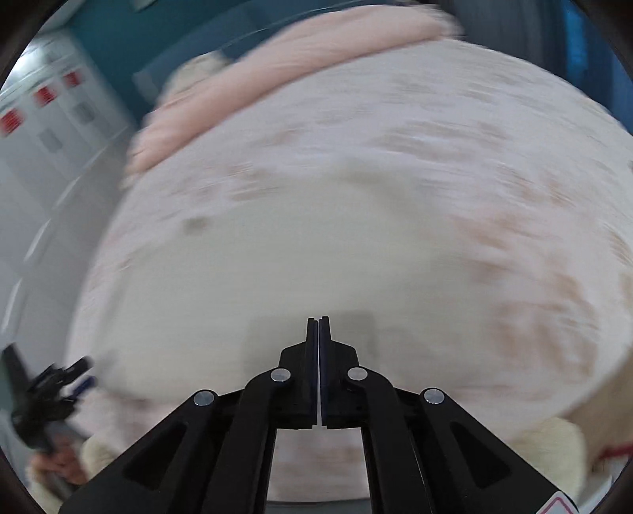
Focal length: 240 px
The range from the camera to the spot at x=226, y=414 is 0.064 m.
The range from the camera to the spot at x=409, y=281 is 0.174 m.
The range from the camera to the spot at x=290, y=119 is 0.459 m.
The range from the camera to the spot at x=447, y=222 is 0.199 m.
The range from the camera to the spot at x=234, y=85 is 0.692 m.
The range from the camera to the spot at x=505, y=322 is 0.136 m.
